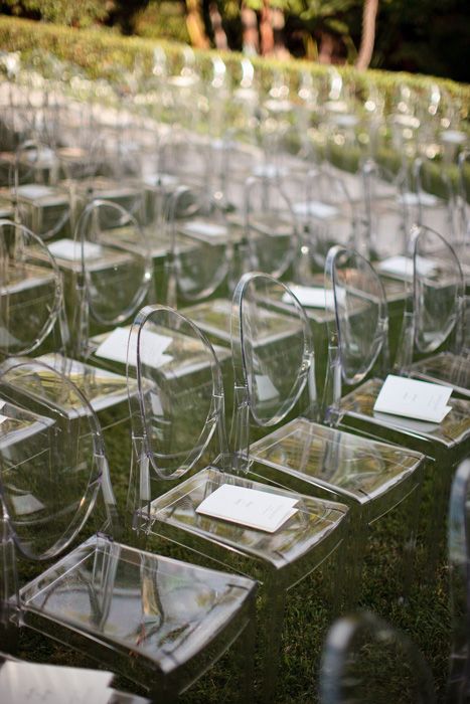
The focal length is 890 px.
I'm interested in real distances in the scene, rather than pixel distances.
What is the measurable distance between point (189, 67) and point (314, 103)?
210 cm

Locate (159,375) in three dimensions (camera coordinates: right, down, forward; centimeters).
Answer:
(-23, 7, 268)

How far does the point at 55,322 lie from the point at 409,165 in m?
4.45

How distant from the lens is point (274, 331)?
3154mm

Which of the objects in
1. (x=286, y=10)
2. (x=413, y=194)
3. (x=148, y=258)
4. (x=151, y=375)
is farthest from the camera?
(x=286, y=10)

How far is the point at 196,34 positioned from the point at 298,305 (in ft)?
40.6

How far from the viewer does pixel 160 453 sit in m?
2.51

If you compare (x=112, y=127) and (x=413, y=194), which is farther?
(x=112, y=127)

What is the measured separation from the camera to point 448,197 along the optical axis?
19.3 feet

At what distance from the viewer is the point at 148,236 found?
469cm

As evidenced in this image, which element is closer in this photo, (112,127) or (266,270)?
(266,270)

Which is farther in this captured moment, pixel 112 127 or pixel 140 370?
pixel 112 127

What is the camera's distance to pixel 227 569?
2.27 metres

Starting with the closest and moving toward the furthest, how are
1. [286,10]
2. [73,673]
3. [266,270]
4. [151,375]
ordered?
1. [73,673]
2. [151,375]
3. [266,270]
4. [286,10]

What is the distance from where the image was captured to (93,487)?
230cm

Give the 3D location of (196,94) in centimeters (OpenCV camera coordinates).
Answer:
(-36, -241, 835)

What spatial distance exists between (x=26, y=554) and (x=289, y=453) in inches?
35.9

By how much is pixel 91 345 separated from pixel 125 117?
3854 millimetres

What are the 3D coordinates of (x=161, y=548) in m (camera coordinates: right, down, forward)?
(-0.25, 0.67, 3.03)

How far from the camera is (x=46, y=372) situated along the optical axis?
8.11 ft

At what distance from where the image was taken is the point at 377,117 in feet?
24.7

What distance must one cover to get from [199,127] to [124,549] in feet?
21.3

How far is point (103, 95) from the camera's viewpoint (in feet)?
24.2
